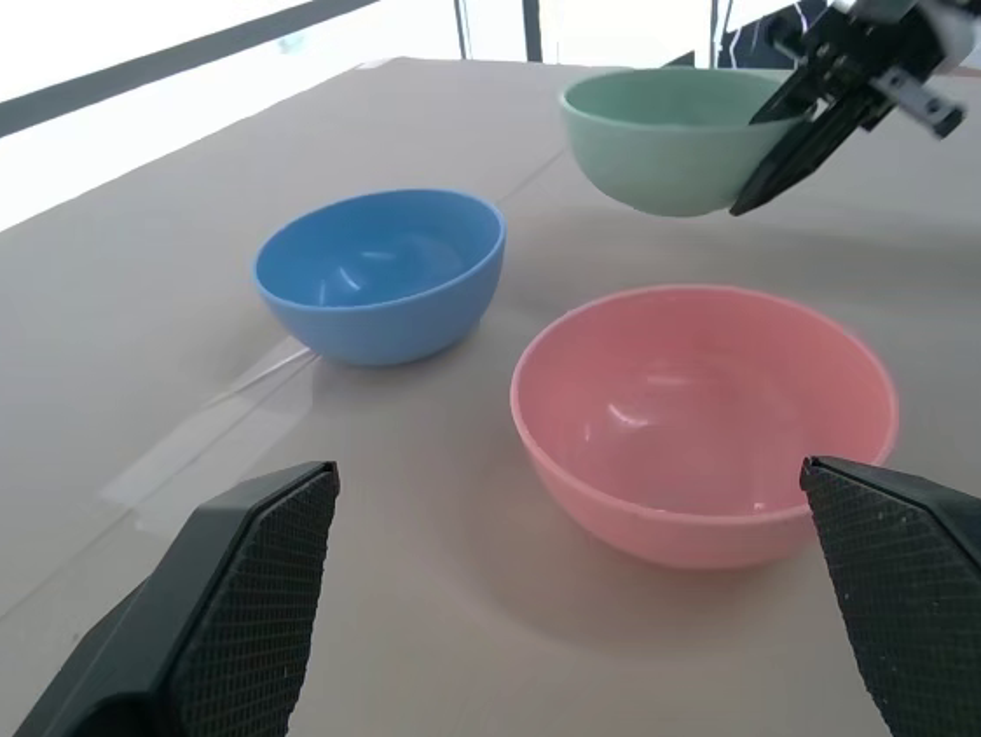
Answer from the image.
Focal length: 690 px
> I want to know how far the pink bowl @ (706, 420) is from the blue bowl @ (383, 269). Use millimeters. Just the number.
220
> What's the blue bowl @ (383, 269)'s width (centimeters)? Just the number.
11.6
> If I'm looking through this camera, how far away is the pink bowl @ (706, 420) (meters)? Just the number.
0.291
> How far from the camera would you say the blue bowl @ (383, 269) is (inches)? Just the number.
16.3
